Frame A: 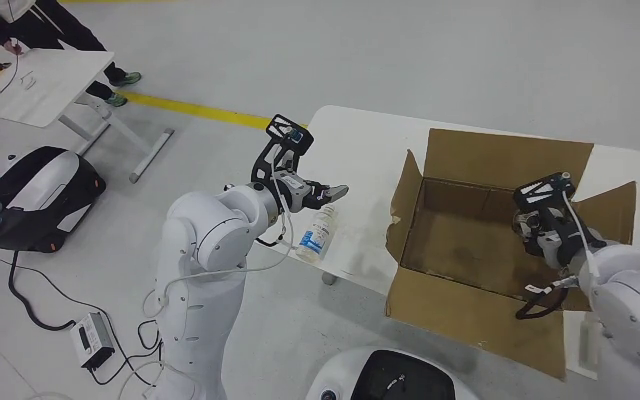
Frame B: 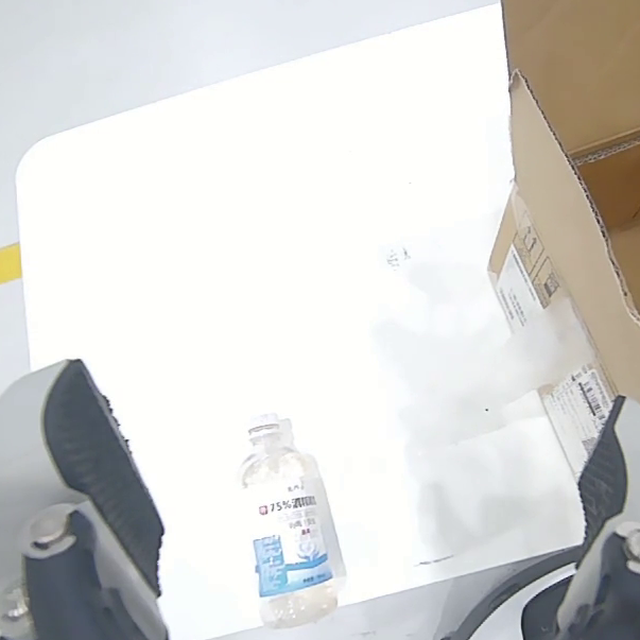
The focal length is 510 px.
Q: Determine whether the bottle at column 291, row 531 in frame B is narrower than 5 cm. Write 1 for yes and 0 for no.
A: 0
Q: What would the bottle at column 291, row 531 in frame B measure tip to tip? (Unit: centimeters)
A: 17.9 cm
